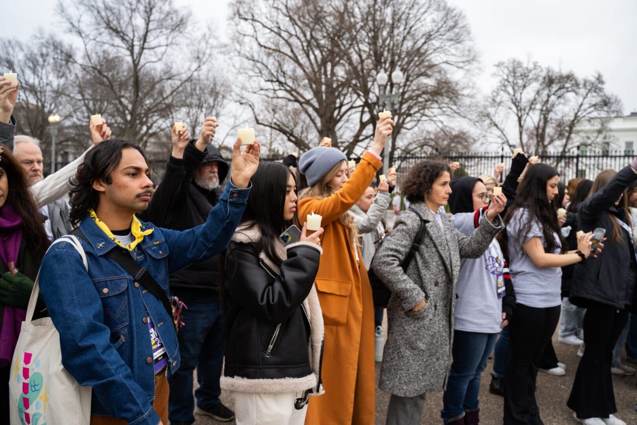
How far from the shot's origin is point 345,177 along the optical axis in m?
3.15

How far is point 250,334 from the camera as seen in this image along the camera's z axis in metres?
2.19

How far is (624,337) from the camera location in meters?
5.07

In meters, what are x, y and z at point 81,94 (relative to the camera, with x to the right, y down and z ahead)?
(-13.07, -6.51, 25.31)

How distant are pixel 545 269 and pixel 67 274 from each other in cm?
326

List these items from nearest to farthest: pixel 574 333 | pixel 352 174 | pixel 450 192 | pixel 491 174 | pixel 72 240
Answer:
pixel 72 240 → pixel 352 174 → pixel 450 192 → pixel 574 333 → pixel 491 174

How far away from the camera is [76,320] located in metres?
1.61

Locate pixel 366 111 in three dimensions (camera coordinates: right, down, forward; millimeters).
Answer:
(2552, -5322, 24344)

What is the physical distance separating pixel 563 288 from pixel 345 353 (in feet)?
9.36

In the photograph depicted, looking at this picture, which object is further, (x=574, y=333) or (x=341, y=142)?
(x=341, y=142)

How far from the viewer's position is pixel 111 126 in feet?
84.6

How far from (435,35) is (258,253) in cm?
2308

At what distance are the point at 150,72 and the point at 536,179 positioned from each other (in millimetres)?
26325

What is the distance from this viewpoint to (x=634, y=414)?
4.00m

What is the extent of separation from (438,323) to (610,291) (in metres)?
1.62

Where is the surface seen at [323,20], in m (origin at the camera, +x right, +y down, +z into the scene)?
(0.21, -8.99, 21.50)

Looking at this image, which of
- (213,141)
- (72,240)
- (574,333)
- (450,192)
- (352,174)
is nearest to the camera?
(72,240)

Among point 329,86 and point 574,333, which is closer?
point 574,333

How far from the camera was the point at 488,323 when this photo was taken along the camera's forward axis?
10.8 feet

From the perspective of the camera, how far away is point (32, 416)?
1.66 meters

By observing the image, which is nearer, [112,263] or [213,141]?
[112,263]

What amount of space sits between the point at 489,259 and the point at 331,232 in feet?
4.33

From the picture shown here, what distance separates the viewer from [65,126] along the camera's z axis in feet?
98.6
